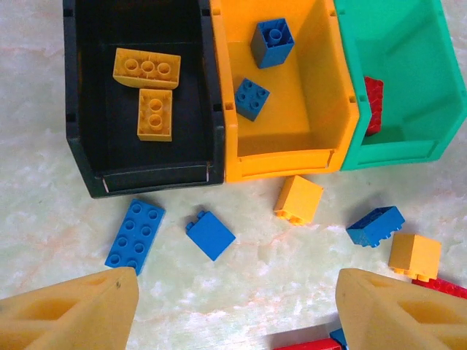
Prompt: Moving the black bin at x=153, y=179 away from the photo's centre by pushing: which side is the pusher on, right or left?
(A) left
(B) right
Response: (B) right

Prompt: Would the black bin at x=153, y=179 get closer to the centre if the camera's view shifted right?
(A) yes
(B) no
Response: (B) no

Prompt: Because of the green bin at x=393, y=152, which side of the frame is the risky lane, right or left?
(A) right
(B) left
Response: (A) right

